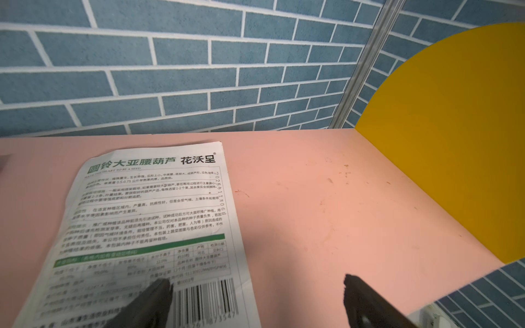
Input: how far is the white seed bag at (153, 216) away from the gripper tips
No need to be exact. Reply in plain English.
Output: roughly 85 millimetres
